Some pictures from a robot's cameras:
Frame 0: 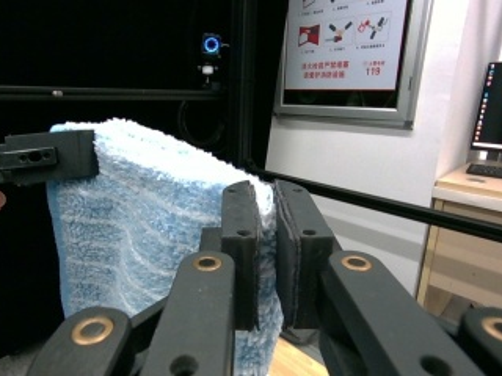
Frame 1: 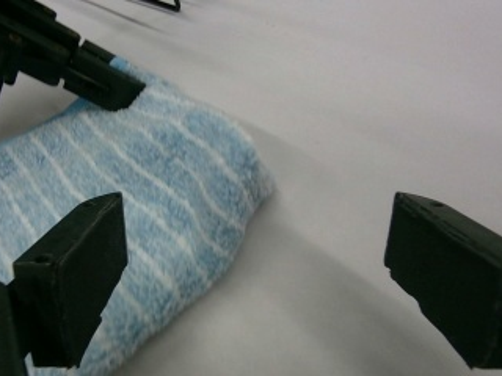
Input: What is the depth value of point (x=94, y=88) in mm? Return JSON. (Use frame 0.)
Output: {"answer_mm": 1039}
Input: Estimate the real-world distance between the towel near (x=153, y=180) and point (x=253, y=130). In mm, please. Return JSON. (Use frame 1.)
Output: {"answer_mm": 63}
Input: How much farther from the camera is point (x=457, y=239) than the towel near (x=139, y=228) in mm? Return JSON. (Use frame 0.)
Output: {"answer_mm": 1119}
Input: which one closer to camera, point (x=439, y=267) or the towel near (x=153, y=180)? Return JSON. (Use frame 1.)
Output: {"answer": "point (x=439, y=267)"}
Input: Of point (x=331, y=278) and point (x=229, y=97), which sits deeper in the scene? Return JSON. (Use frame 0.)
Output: {"answer": "point (x=229, y=97)"}
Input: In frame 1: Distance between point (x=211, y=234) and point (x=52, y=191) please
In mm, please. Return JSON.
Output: {"answer_mm": 88}
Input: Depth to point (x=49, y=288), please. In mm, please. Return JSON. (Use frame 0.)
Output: {"answer_mm": 1231}
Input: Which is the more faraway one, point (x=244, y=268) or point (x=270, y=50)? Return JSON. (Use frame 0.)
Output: {"answer": "point (x=270, y=50)"}
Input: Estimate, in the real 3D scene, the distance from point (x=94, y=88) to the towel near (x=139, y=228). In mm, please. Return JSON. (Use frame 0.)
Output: {"answer_mm": 1043}
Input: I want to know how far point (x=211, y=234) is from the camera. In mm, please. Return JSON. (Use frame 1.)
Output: {"answer_mm": 144}
